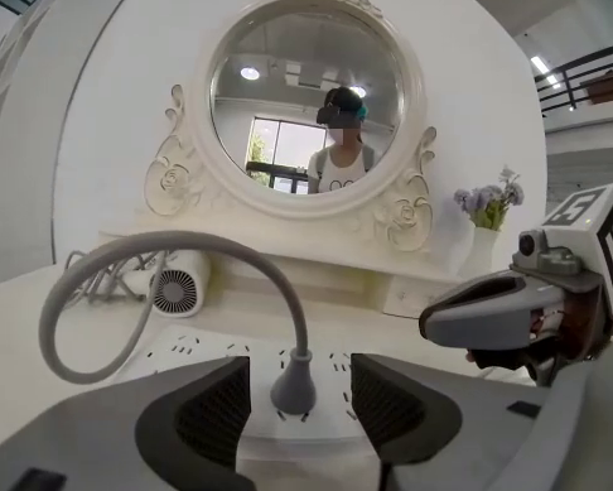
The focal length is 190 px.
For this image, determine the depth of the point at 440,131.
38.9 cm
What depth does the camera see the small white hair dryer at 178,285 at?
19.1 cm
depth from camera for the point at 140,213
35.3 cm
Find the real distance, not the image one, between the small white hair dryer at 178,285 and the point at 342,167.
38.8 cm
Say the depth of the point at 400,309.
30.9 cm
